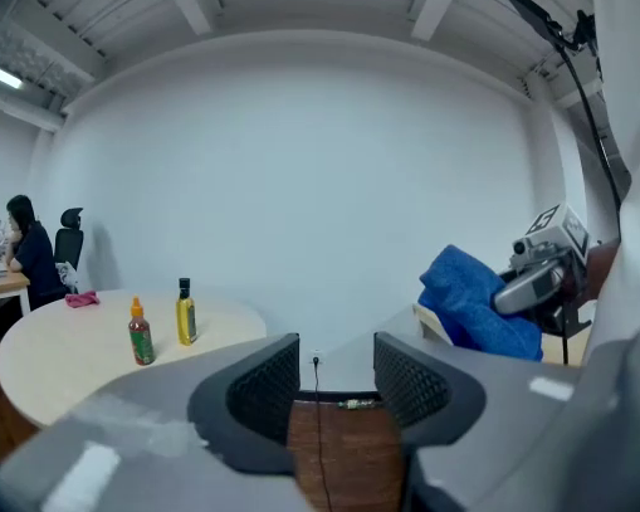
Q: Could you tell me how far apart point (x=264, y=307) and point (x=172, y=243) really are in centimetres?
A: 74.1 cm
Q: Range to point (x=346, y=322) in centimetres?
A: 112.9 cm
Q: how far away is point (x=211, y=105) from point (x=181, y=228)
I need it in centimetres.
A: 88.6 cm
